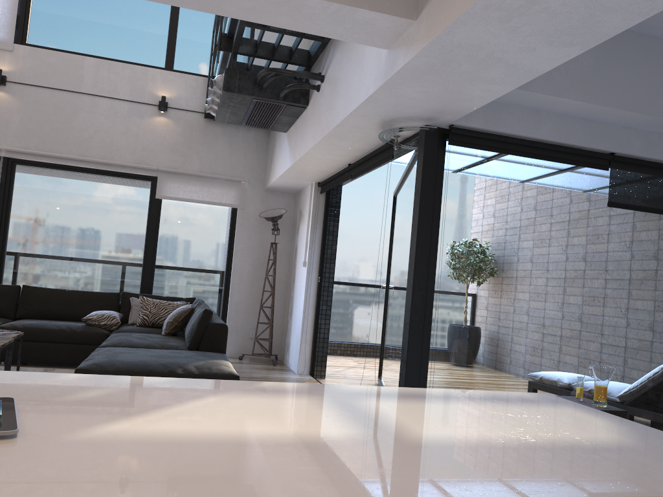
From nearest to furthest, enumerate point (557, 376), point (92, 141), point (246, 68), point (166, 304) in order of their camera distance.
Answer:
point (557, 376) → point (246, 68) → point (166, 304) → point (92, 141)

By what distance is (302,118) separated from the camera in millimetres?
5088

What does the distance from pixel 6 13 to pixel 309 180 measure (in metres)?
3.81

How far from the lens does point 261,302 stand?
6735 millimetres

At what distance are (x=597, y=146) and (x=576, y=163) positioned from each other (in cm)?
17

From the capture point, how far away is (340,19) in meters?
2.69

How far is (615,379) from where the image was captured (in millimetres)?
4069

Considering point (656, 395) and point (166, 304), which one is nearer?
point (656, 395)

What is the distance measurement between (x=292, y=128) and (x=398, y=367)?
8.29 feet

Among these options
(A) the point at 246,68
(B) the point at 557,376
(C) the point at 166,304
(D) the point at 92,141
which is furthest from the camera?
(D) the point at 92,141

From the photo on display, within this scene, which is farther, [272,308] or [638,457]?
[272,308]

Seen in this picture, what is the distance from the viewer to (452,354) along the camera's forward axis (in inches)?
147

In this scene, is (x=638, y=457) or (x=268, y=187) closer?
(x=638, y=457)

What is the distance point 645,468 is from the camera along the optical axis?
1.00 m

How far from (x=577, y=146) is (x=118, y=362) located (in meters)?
3.33

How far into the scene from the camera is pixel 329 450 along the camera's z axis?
0.94 meters

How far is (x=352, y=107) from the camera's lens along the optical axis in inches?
139

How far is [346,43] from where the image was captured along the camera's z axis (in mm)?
3843

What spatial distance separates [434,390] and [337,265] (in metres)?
42.8

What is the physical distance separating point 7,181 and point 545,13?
6.03m

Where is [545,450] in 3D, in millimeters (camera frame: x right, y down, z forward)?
(400, 360, 1073)

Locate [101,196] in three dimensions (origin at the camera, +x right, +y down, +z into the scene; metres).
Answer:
(-2.63, -0.70, 6.59)

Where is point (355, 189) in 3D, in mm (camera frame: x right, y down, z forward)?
(1891, -5252, 44715)
